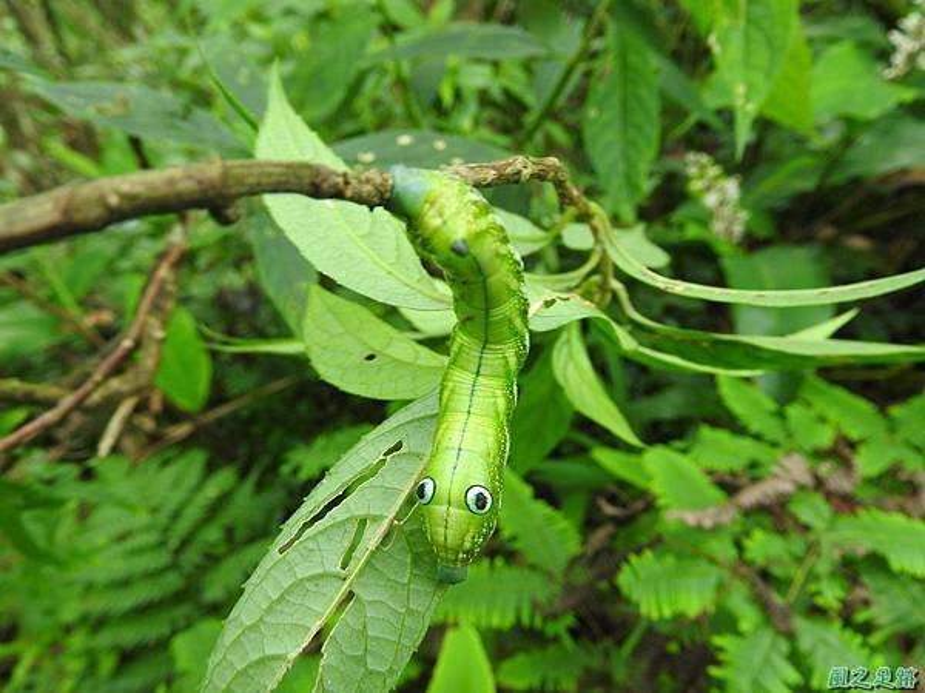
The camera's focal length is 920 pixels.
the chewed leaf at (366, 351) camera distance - 16cm.
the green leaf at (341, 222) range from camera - 16cm.
